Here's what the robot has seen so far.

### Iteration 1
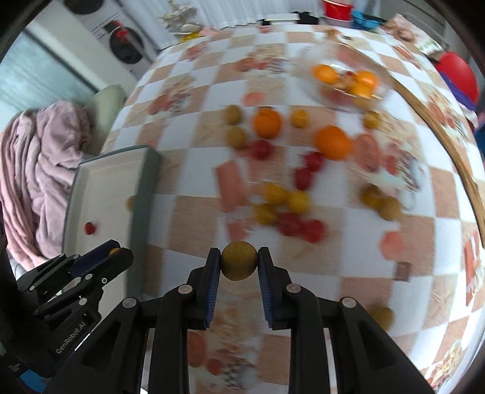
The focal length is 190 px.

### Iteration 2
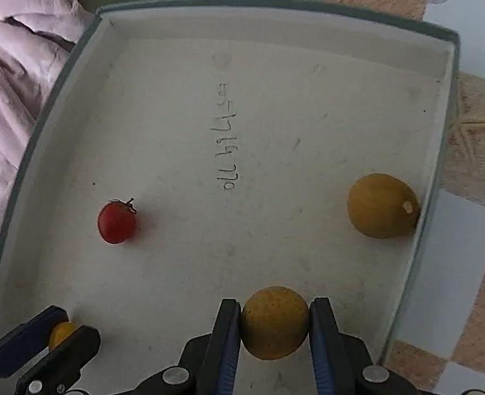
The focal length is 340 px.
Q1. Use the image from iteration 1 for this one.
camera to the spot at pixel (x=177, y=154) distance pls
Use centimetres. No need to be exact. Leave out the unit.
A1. 24

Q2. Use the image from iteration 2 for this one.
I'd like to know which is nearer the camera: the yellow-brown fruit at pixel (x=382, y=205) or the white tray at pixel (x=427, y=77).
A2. yellow-brown fruit

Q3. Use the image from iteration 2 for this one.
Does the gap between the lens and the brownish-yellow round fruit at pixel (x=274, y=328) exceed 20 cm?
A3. no

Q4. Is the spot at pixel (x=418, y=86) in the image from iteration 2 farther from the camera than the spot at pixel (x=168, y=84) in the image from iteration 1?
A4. no

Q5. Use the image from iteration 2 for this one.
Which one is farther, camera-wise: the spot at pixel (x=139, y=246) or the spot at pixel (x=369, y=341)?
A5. spot at pixel (x=139, y=246)

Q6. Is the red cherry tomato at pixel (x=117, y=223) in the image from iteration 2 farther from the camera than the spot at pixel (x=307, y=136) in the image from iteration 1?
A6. no

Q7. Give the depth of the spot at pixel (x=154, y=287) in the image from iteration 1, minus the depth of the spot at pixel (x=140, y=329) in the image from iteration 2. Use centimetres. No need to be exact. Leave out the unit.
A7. 4

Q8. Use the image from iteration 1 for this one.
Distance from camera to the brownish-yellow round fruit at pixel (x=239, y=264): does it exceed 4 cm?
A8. yes

